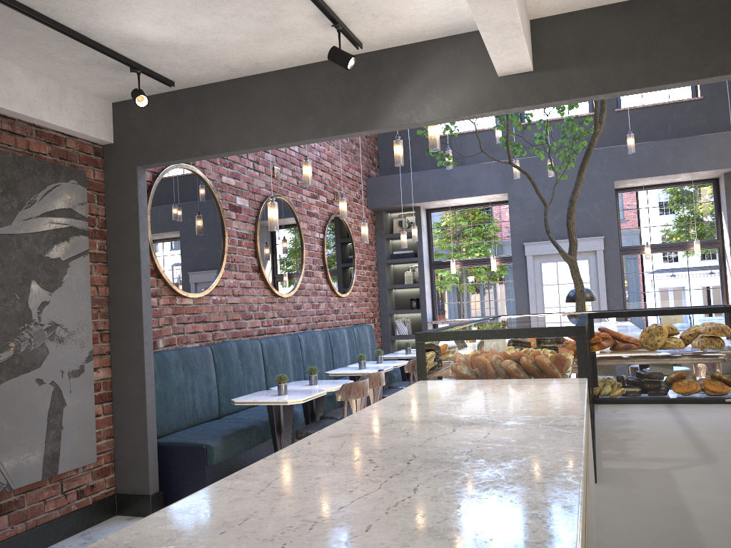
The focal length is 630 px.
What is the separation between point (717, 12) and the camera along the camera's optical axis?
11.0 feet

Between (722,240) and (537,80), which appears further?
(722,240)

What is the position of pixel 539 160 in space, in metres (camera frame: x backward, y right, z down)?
(-9.41, 2.58, -1.78)

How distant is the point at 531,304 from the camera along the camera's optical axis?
368 inches

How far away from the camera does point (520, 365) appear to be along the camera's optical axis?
1890 mm

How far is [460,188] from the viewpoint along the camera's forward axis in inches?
386

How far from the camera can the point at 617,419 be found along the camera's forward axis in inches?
106

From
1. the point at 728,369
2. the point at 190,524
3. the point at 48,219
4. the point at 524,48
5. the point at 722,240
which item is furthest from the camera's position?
the point at 722,240

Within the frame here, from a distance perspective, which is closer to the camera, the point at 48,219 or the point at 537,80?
the point at 537,80

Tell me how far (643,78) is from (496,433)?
2.99m

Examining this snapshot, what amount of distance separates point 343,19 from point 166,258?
2.65 metres

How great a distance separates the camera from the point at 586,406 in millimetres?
1367

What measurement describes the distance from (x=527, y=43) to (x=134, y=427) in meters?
3.61

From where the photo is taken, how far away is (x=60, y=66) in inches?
156

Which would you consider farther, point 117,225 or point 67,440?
point 117,225

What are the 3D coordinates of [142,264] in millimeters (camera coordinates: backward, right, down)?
(-4564, -1608, -113)

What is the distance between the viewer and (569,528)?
0.65 meters

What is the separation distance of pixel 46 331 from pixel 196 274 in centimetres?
175

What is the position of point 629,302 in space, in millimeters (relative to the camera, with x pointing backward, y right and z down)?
(-9659, 4025, 339)

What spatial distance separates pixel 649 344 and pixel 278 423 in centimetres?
283

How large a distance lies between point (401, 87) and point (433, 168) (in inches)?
271

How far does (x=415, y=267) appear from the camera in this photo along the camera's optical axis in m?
10.8

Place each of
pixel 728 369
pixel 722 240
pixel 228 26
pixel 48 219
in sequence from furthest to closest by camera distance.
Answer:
1. pixel 722 240
2. pixel 48 219
3. pixel 228 26
4. pixel 728 369
